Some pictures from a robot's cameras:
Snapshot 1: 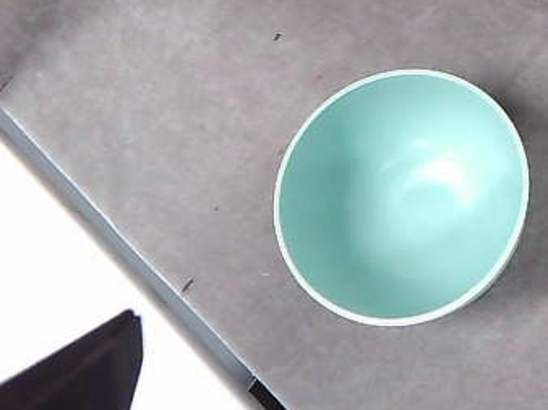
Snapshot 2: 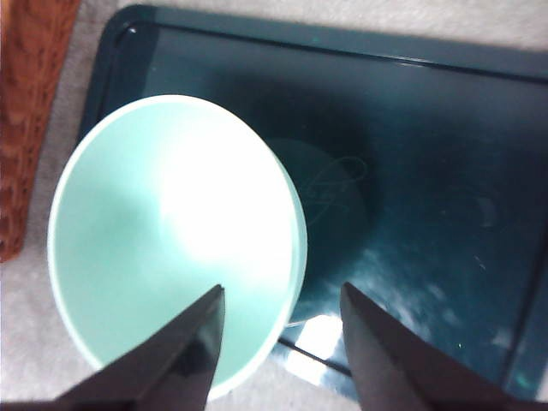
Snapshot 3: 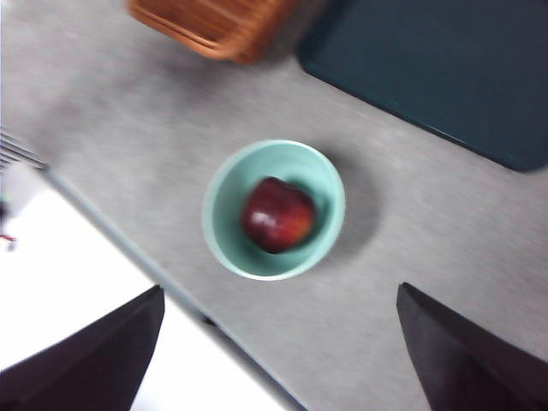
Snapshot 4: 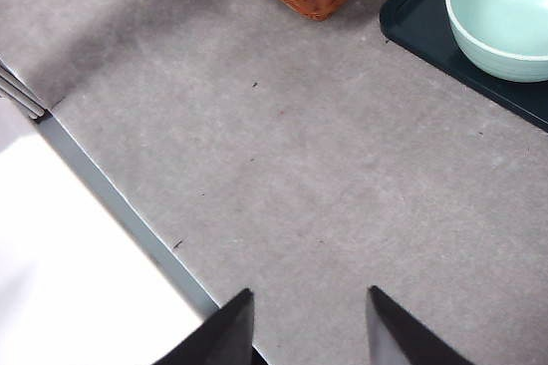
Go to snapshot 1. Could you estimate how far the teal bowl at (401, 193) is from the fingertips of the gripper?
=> 0.25 m
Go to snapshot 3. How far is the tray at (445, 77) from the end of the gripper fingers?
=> 0.31 m
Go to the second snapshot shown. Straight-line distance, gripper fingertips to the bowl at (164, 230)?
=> 0.11 m
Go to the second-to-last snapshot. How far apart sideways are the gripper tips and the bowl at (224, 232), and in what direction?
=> left: 0.05 m
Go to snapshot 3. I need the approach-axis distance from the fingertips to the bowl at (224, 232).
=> 0.20 m
